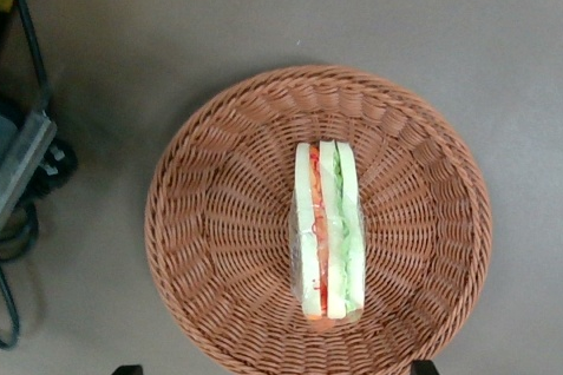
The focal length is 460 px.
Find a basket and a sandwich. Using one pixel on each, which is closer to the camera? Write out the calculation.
Basket: pixel (211, 277), depth ≈ 43.6 cm
Sandwich: pixel (328, 230), depth ≈ 34.5 cm
Depths: 34.5 < 43.6
Closer to the camera: sandwich
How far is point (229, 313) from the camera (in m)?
0.438
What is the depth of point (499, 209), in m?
0.434
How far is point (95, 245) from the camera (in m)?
0.446
